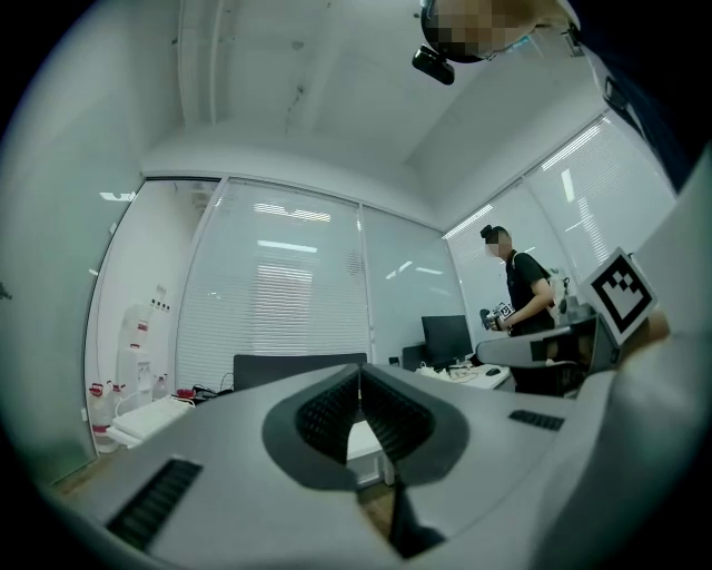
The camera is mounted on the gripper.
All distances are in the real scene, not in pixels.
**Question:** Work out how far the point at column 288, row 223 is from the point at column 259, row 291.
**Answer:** Somewhere around 1.9 ft.

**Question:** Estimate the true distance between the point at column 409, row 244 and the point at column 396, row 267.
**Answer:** That's roughly 1.3 ft.

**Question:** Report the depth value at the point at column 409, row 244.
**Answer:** About 5.5 ft from the camera.

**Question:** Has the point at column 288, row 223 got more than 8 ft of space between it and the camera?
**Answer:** No.

